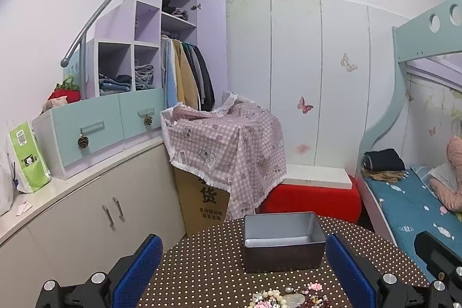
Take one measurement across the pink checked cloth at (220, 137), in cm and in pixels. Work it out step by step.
Real span ≈ 76.1 cm
Opposite edges: (188, 106), (272, 188)
Span in pixels = √((272 - 188)² + (188 - 106)²) = 117 px
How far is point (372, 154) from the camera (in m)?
1.323
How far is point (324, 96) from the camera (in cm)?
141.7
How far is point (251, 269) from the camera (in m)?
0.336
